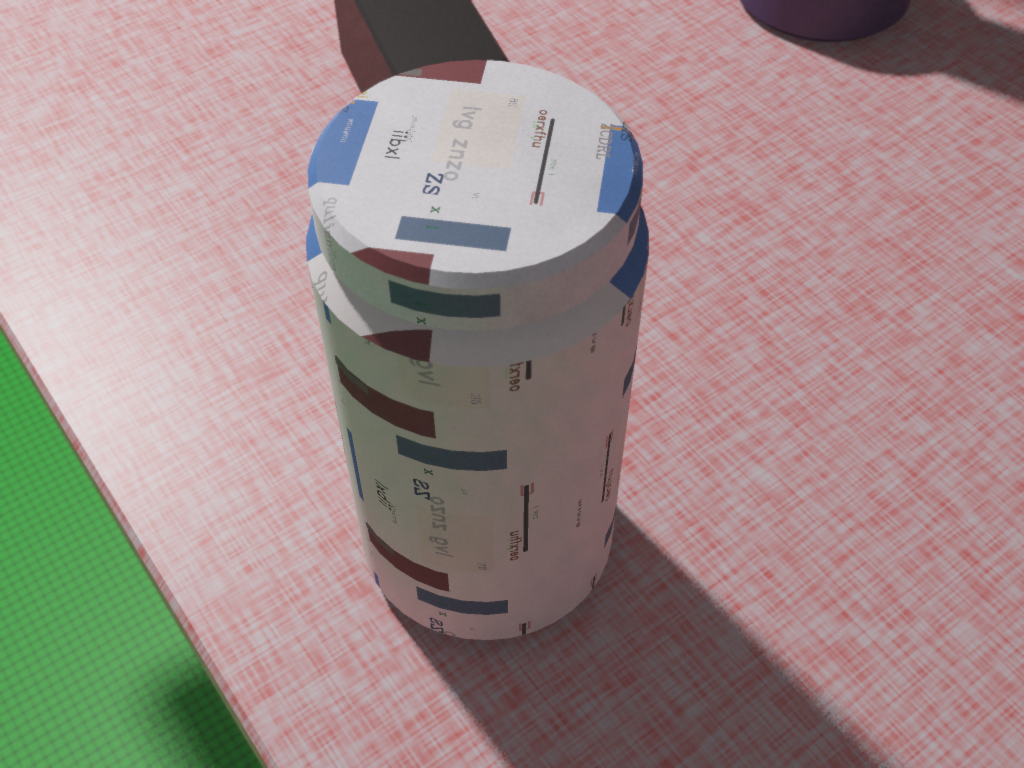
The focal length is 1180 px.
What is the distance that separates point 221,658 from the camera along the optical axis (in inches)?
12.09

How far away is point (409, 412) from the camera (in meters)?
0.231

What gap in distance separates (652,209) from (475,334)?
210 mm

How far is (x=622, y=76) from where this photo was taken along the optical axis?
457 millimetres

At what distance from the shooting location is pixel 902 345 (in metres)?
0.373

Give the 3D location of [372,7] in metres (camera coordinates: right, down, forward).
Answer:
(-0.048, -0.129, 0.404)

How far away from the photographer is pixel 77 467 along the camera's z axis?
1.148m

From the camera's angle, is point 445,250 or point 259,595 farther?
point 259,595

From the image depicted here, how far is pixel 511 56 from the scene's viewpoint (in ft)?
1.524

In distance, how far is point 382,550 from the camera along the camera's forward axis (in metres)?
0.289

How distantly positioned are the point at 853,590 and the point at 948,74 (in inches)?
9.32

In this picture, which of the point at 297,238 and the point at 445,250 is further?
the point at 297,238

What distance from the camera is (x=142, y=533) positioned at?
33.0 centimetres

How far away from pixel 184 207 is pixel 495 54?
4.76 inches

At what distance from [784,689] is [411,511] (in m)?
0.112

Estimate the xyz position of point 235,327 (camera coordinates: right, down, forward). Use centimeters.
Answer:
(-8.9, -1.8, 37.7)

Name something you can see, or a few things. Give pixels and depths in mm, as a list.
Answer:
- jar [480, 334]: 215 mm

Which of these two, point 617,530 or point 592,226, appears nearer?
point 592,226
